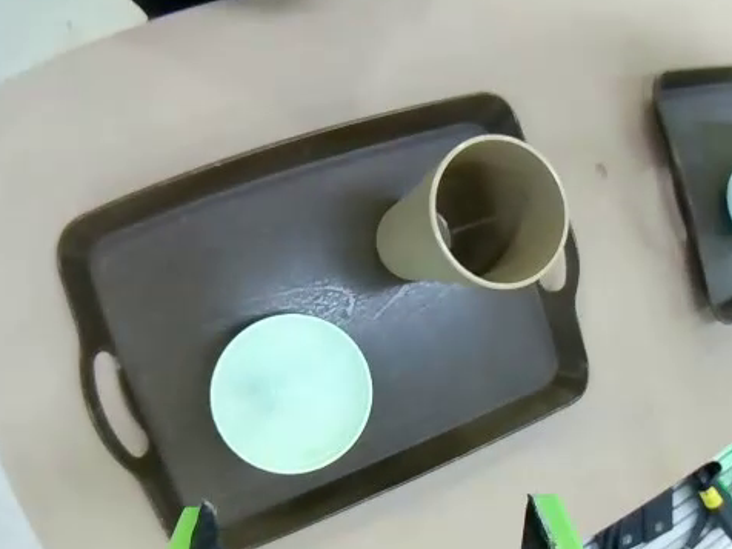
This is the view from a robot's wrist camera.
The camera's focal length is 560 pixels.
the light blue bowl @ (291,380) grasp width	12 centimetres.
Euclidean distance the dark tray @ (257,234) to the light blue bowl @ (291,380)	12 centimetres.
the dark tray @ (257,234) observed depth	42 centimetres.
